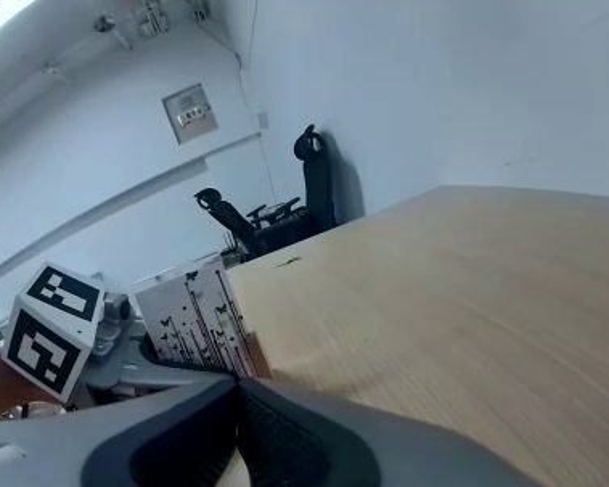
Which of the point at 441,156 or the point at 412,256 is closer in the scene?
the point at 412,256

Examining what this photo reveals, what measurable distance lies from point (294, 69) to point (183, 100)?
1440mm

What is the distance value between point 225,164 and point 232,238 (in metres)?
0.790

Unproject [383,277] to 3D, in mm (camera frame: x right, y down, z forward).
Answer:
(114, 47, 354)

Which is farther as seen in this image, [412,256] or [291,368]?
[412,256]

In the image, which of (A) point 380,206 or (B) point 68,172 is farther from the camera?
(B) point 68,172

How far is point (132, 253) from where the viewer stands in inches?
88.97

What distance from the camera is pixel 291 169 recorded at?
2109 millimetres

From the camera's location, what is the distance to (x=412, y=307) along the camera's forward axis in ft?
0.878

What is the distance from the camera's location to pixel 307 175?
5.087 ft

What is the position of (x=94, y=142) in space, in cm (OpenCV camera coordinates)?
(-212.3, -114.6, 185.7)

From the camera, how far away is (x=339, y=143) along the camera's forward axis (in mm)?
1266

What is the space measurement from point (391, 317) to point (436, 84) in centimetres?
68.6

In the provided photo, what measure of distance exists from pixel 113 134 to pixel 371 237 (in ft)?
8.984

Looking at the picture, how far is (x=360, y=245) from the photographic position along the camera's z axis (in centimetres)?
50.8

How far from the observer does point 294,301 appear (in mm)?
369

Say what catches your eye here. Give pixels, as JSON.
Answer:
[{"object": "card", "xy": [190, 315]}]

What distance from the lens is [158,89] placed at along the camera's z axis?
6.479 ft
